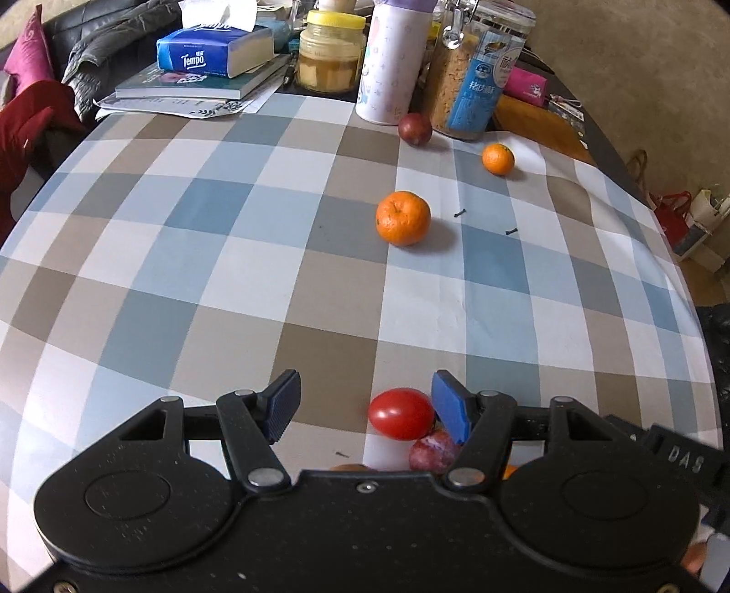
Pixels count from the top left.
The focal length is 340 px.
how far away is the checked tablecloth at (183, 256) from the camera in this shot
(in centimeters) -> 23.3 cm or so.
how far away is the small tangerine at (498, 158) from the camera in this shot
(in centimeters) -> 33.3 cm or so.
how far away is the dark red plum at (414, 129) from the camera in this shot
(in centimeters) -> 33.0 cm or so.
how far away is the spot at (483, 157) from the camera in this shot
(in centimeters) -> 34.5 cm or so.
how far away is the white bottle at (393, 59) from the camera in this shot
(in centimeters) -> 29.5 cm or so.
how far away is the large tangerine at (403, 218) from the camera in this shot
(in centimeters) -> 24.6 cm or so.
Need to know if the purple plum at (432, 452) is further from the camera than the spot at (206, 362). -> No.
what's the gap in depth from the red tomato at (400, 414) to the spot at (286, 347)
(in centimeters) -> The gap is 3.9 cm.
